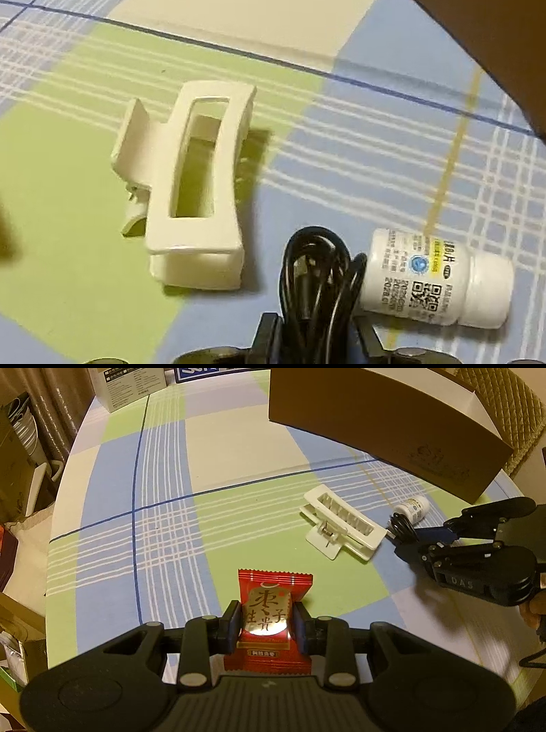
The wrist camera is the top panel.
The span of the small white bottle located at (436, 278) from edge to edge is 3 centimetres.
